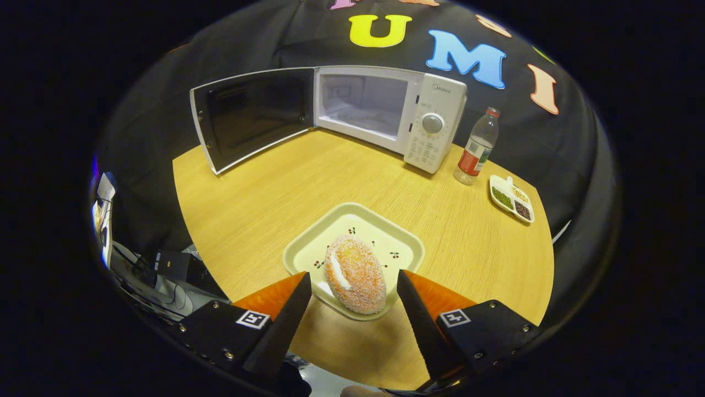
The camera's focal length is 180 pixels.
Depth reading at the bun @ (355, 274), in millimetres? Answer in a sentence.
That's 158 millimetres.
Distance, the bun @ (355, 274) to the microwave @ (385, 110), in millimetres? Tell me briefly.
About 420 millimetres apart.
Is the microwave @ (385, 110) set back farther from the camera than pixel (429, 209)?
yes
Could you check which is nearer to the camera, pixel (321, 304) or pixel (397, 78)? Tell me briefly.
Going with pixel (321, 304).
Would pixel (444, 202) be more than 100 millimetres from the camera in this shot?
yes
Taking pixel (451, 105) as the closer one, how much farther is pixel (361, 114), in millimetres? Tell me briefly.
Something like 198 millimetres.
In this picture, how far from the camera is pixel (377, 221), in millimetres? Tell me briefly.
Estimated at 256 millimetres.
